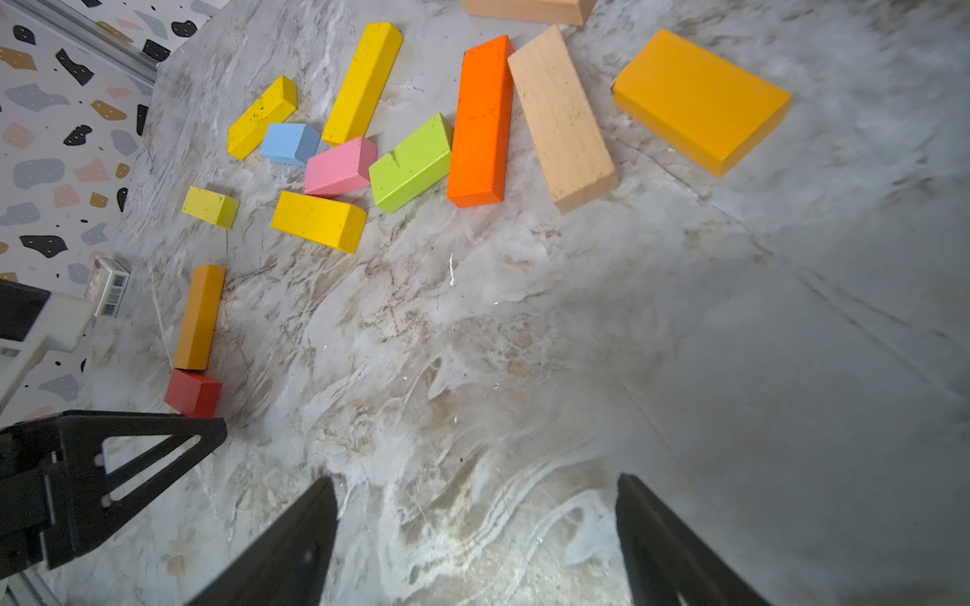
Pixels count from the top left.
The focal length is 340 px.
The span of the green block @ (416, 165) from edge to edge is 0.03 meters.
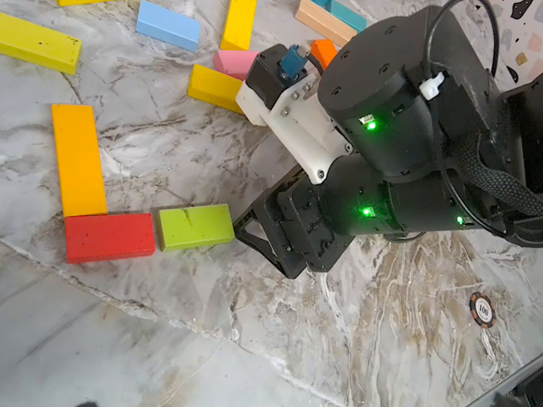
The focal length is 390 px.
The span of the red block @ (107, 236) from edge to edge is 0.03 meters.
